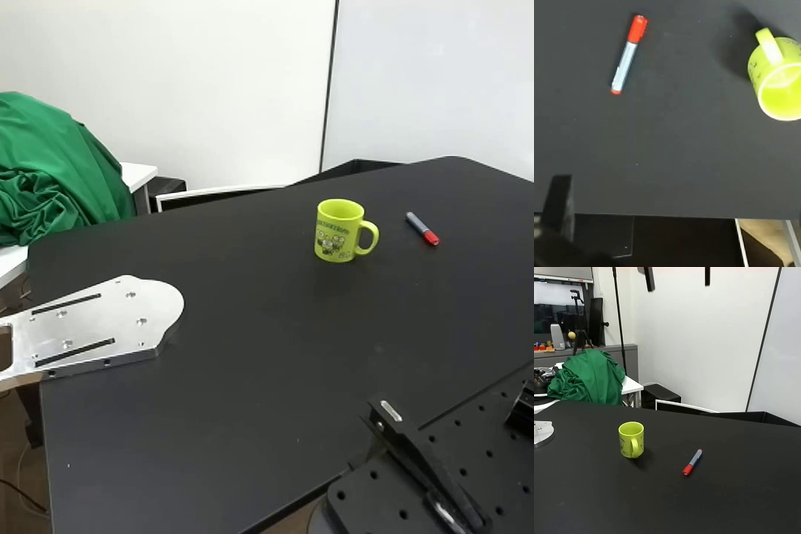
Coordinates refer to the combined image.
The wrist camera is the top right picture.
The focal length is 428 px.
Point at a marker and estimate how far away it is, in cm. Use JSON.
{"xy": [629, 54], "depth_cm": 65.4}
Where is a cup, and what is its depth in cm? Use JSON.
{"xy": [785, 80], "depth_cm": 62.1}
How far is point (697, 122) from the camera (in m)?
0.730
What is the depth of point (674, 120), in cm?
73.2
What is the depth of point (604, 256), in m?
0.097
